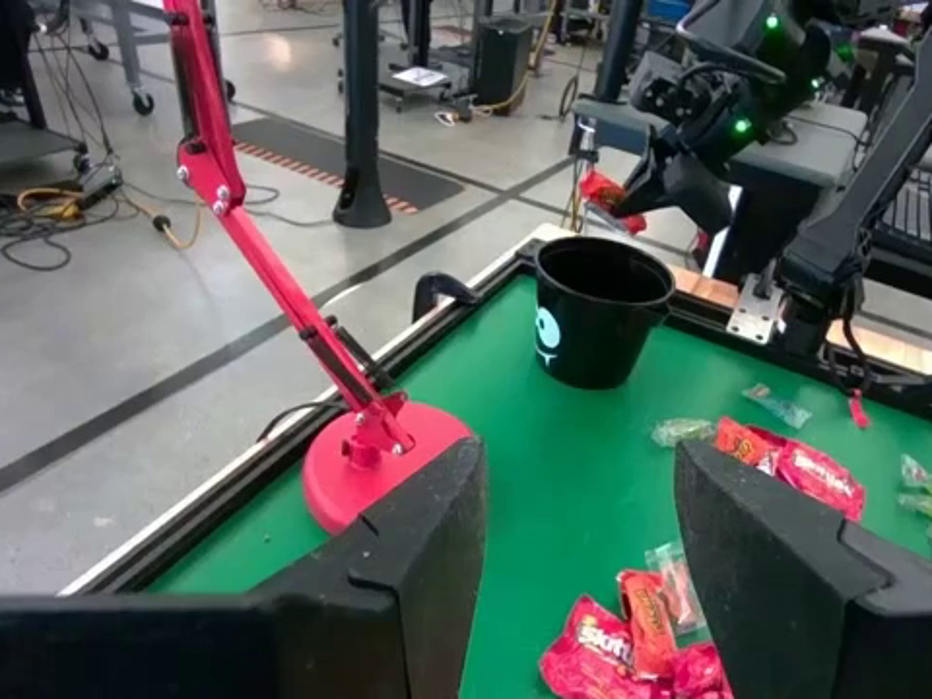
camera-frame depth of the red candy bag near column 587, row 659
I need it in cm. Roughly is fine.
The depth is 41 cm.

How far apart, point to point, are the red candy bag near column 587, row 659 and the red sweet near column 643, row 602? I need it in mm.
Roughly 57 mm in a straight line.

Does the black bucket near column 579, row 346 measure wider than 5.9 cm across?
yes

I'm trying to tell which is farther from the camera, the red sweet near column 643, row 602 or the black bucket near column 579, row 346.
That's the black bucket.

